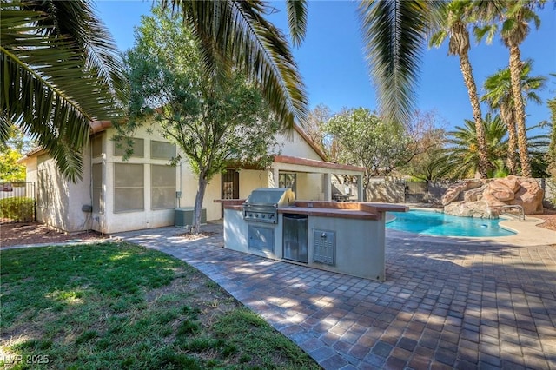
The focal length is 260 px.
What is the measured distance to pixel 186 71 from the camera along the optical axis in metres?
7.93

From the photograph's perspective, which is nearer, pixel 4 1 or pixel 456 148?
pixel 4 1

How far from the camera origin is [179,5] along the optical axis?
316 centimetres

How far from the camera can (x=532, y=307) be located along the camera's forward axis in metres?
3.94

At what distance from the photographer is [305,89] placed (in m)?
4.10

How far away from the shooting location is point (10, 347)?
290cm

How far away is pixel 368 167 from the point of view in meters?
21.3

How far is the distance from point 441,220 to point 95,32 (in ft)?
58.3

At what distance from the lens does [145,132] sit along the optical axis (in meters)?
10.6

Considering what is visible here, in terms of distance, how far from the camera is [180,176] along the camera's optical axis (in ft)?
39.3

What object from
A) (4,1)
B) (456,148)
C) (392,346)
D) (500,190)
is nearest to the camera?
(4,1)

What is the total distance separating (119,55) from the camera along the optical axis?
4.87 m

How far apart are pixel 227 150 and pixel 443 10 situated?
297 inches

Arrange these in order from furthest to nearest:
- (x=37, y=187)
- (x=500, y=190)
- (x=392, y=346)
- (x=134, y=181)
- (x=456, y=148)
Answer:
(x=456, y=148)
(x=500, y=190)
(x=37, y=187)
(x=134, y=181)
(x=392, y=346)

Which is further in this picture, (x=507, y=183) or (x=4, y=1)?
(x=507, y=183)

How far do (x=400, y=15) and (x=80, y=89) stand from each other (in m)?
3.63

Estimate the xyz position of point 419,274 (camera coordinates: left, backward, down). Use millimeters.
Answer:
(-2918, -5391, 1840)

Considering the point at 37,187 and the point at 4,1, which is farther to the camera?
the point at 37,187

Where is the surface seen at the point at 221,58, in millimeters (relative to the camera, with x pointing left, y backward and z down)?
(822, -3768, -1826)

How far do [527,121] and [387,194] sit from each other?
37.3 feet

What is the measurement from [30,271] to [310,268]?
5.88 meters

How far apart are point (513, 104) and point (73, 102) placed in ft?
86.9

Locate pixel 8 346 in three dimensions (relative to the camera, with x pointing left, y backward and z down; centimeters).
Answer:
(302, -292, 181)
